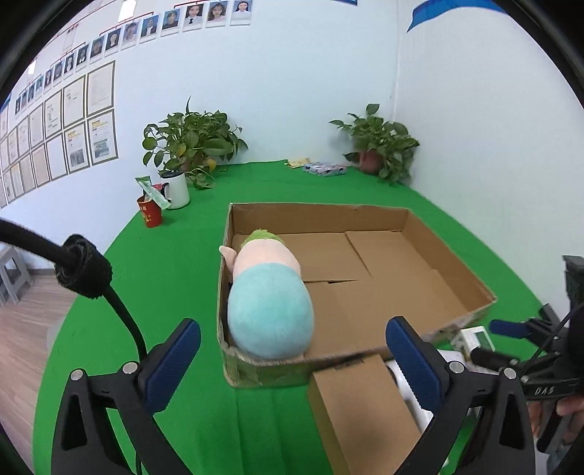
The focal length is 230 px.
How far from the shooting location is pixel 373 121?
1.016m

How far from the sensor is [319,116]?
110.6 cm

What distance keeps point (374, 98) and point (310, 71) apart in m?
0.427

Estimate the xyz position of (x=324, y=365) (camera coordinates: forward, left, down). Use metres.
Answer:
(0.218, -0.034, 0.120)

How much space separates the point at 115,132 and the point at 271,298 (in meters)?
1.396

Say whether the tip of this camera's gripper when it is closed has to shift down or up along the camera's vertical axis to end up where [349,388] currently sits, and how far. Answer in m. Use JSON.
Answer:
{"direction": "down", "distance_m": 0.100}

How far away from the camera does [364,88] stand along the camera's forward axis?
1.019 meters

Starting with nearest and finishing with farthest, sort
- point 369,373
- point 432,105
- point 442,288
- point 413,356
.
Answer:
point 413,356, point 369,373, point 442,288, point 432,105

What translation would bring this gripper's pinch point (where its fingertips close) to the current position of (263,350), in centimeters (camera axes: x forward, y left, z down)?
(7.3, 2.8, 6.0)

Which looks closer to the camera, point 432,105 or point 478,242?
point 478,242

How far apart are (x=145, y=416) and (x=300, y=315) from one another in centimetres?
18.3

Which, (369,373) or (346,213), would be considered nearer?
(369,373)

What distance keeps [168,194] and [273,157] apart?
75.1cm

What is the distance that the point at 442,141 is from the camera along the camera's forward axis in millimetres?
803

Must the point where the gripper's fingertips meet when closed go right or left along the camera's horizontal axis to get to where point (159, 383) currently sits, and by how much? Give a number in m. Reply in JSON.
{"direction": "left", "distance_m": 0.048}

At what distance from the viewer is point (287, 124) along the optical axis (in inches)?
43.47

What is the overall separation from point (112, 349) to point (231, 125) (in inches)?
45.52

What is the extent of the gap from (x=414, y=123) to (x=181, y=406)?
142.9 centimetres

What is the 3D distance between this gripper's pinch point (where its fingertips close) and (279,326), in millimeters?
81

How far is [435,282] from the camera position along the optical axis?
0.430m

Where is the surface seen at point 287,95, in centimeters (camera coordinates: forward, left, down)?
(100.0, 2.5, -85.1)

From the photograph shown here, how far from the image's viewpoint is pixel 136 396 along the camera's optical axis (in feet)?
0.155

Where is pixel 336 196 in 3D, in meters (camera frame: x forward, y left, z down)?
(0.821, -0.169, -0.213)

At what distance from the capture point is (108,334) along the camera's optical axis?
0.876 feet

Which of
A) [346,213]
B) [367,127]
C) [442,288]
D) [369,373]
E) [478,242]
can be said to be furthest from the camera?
[367,127]

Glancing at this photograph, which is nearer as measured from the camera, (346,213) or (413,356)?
(413,356)

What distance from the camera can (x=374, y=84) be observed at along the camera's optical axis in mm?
1006
